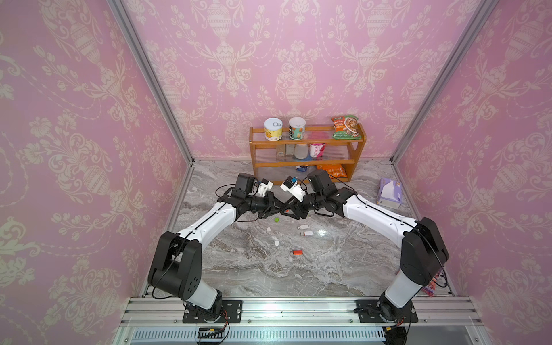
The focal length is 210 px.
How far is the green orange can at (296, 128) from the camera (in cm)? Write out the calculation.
Edge pixels: (296, 116), (296, 140)
True span ≈ 9.8 cm
Span in the image = 140 − 116 = 24 px
Distance = focal length × true span ÷ span in the image = 210 × 9.8 ÷ 24 = 85.8 cm
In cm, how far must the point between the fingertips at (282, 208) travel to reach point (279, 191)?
9.5
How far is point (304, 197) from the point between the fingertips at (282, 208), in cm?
11.3
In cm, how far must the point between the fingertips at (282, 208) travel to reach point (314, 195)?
15.4
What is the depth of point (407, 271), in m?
0.491
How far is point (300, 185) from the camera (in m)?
0.739
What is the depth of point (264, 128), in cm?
87.6
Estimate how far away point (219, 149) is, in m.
1.215
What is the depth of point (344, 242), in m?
0.918
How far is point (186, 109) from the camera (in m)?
1.018
